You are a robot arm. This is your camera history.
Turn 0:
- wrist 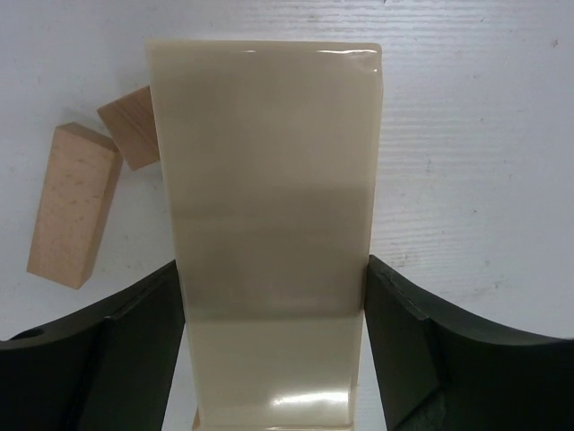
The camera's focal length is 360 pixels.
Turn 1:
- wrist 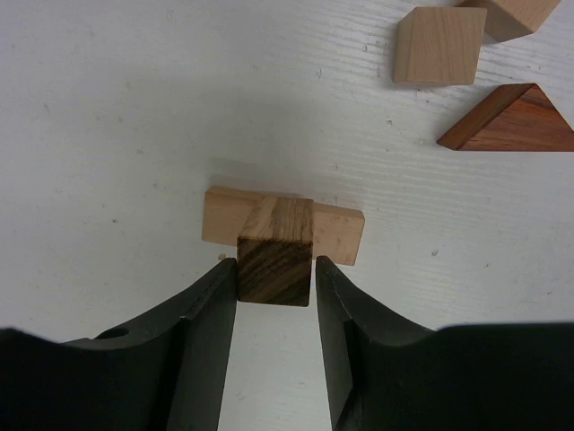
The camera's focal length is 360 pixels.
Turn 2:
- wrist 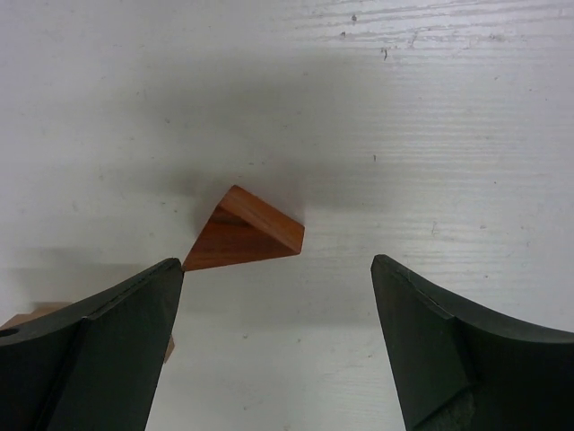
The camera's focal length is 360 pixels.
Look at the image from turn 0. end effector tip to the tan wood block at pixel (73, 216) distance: 5 inches.
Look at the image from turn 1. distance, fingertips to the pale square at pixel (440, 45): 5 inches.
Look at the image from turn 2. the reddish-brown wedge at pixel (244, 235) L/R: Left.
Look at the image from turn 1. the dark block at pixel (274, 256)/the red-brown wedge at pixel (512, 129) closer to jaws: The dark block.
